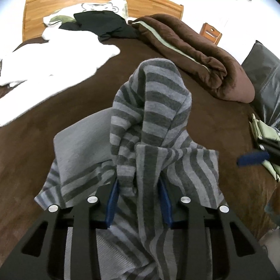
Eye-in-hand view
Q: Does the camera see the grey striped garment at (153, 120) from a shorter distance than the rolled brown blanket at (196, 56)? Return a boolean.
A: true
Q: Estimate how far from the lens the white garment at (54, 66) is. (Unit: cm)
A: Roughly 31.2 cm.
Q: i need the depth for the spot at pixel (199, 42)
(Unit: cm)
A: The spot at pixel (199, 42) sits about 49.9 cm away.
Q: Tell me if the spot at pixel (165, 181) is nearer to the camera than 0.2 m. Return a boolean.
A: true
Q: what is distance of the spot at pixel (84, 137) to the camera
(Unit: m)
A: Maybe 0.167 m.
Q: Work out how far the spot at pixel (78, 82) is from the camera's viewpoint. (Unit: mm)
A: It's roughly 315 mm from the lens.
